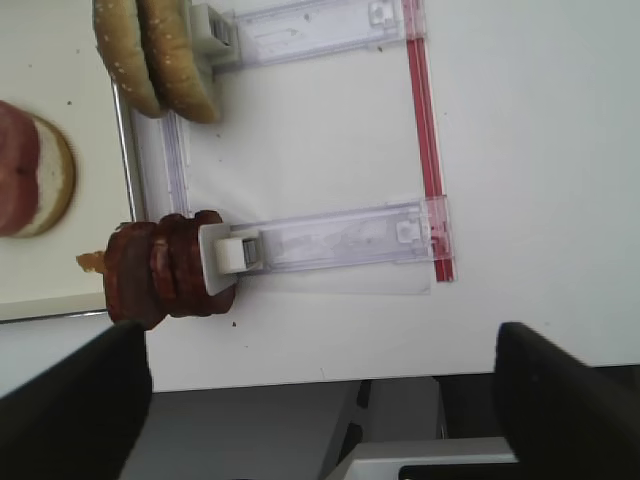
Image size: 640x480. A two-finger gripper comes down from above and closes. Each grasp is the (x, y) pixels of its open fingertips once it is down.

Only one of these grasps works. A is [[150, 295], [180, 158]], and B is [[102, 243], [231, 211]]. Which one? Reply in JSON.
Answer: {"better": "B", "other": "finger_hits_object"}

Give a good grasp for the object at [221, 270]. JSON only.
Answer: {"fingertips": [[126, 328], [159, 200]]}

